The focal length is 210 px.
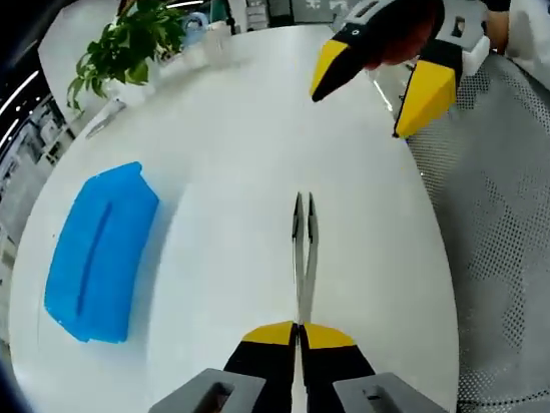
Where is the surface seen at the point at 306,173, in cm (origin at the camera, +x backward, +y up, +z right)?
(-19.8, 3.1, 2.9)

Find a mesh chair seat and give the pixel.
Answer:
(529, 240)

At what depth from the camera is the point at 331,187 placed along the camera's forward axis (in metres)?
0.183

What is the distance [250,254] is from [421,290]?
132mm

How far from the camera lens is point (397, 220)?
0.154 metres

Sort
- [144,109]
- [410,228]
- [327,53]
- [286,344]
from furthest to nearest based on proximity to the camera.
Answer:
1. [144,109]
2. [410,228]
3. [327,53]
4. [286,344]

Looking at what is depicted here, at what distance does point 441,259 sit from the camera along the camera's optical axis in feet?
0.413

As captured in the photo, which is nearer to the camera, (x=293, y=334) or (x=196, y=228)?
(x=293, y=334)

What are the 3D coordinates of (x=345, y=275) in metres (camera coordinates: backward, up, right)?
(-0.138, -0.048, 0.049)

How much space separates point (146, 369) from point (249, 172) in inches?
8.26

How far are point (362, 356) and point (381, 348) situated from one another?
61mm

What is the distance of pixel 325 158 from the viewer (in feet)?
0.675

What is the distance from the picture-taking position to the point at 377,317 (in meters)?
0.115

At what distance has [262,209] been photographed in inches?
7.18

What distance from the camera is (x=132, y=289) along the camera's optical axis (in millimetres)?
152

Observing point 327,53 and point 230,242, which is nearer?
point 327,53

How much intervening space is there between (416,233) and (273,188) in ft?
0.427

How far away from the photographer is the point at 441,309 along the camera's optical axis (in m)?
0.105

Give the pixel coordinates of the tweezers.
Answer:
(311, 258)
